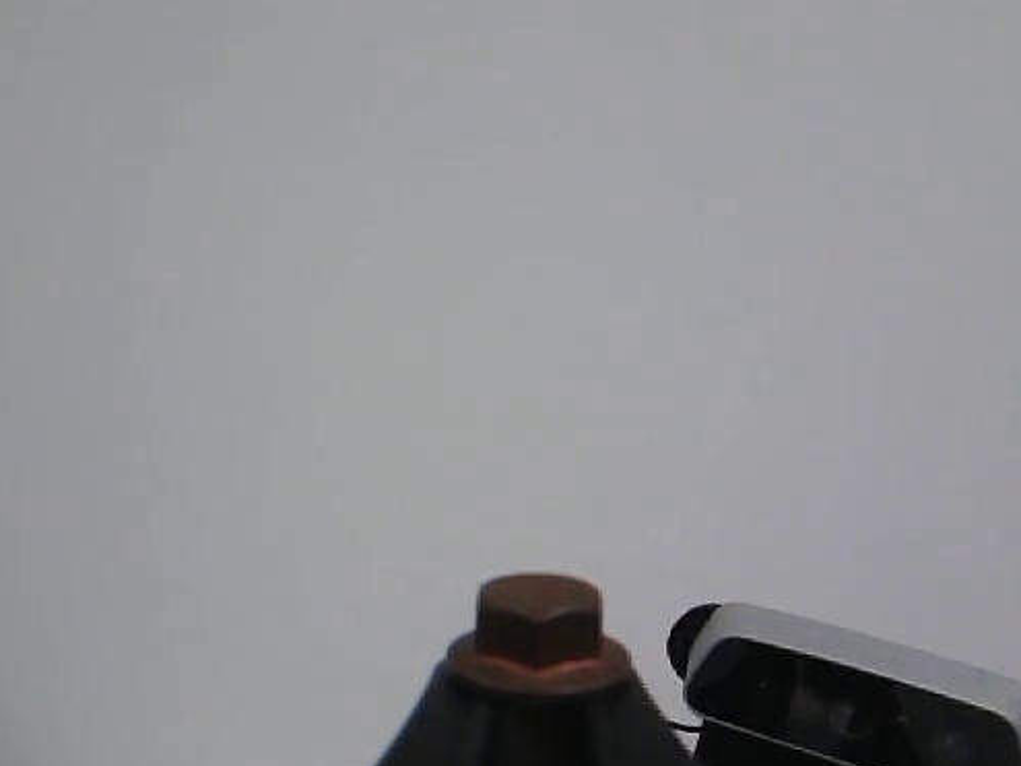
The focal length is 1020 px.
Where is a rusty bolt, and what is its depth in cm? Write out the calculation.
Pixel: (541, 626)
Opposite edges: (475, 620), (601, 620)
Size in the image = 601 - 475 = 126 px
True size ~ 1.4 cm
Distance = focal length * true size / size in the image = 1020 * 1.4 / 126 = 11.3 cm
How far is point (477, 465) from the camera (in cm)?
57.9
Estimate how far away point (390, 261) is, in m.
0.57
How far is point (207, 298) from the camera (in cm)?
59.2
